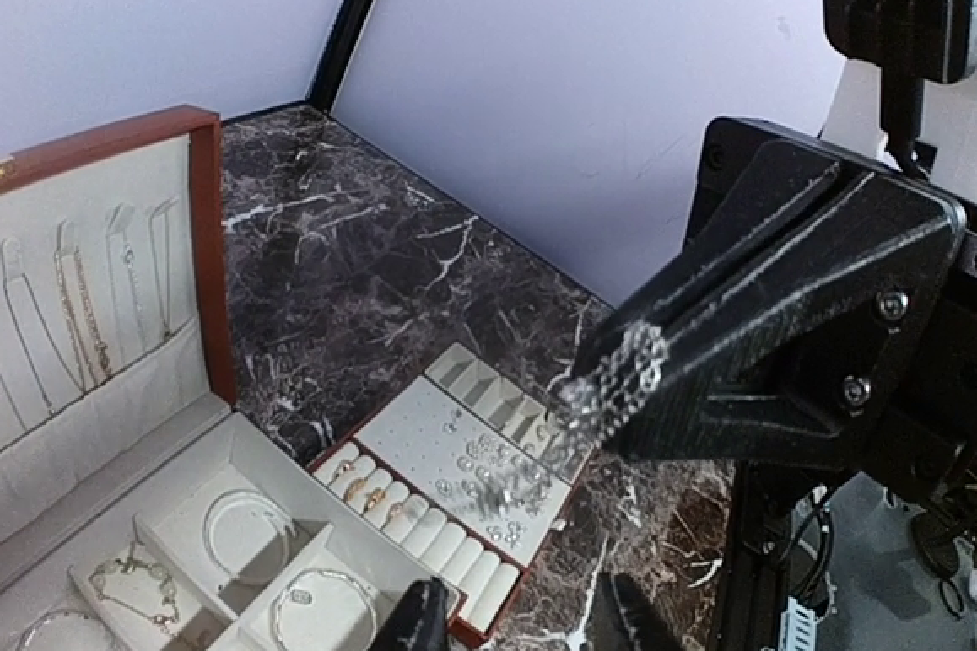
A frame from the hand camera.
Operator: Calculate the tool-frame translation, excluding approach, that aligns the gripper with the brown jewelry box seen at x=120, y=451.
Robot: left: 201 millimetres / down: 84 millimetres
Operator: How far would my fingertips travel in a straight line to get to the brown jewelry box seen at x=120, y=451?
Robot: 251 millimetres
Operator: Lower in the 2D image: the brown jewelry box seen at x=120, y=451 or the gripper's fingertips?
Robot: the gripper's fingertips
